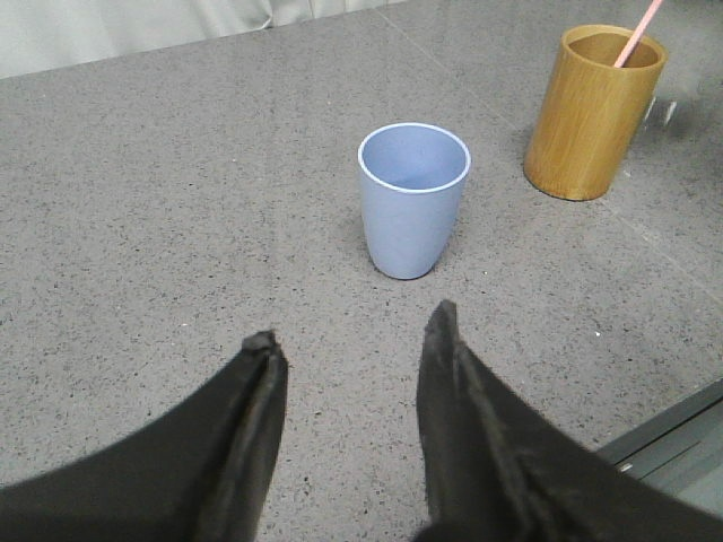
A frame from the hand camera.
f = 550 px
Q1. Quick check: the cup seen at <595, 102> wider than 0.2 m? (yes/no)
A1. No

